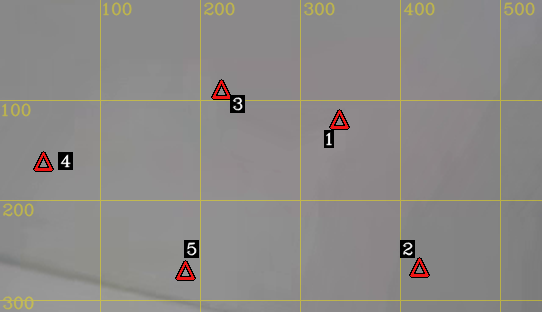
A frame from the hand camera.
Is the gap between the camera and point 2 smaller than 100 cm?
Yes
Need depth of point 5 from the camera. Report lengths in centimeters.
Roughly 53.4 cm
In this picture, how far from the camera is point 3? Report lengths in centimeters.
Roughly 51.8 cm
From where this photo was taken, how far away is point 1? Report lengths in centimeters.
Roughly 49.8 cm
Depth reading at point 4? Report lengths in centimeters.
Roughly 55.3 cm
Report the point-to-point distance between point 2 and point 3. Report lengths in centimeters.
Roughly 24.0 cm
